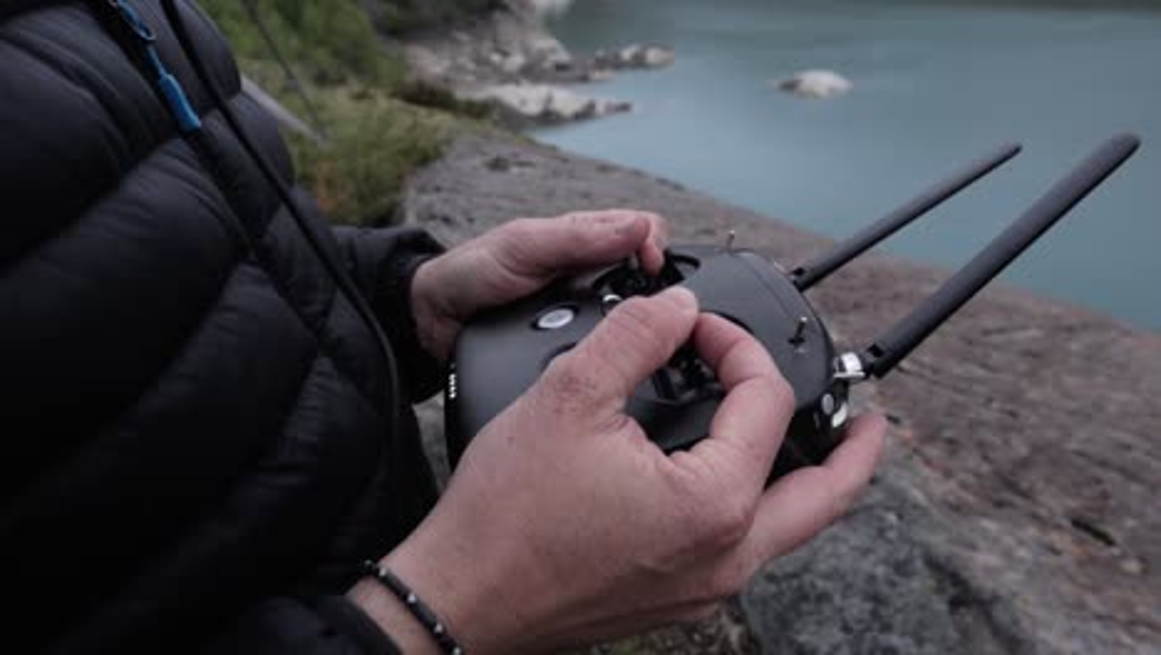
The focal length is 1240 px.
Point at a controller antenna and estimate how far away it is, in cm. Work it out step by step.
Position in the image: (988, 261)
Opposite edges: (847, 378), (1134, 137)
Apparent span = √((1134 - 847)² + (378 - 137)²) = 375 px
Real span ≈ 15.0 cm
Depth = focal length × real span / apparent span = 1240 × 15.0 / 375 = 49.6 cm
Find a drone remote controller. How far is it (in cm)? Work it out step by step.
Position in the image: (752, 308)
Opposite edges: (450, 398), (1134, 150)
Apparent span = √((1134 - 450)² + (398 - 150)²) = 728 px
Real span ≈ 28.9 cm
Depth = focal length × real span / apparent span = 1240 × 28.9 / 728 = 49.2 cm
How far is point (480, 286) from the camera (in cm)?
56.9
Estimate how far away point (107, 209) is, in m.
0.414
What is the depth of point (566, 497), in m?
0.417
